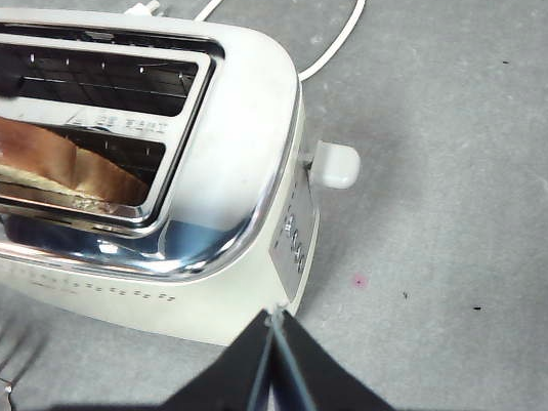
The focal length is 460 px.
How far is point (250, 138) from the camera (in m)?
0.23
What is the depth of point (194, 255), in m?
0.21
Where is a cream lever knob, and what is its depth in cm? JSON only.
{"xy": [335, 164], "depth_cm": 27.2}
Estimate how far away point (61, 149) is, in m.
0.20
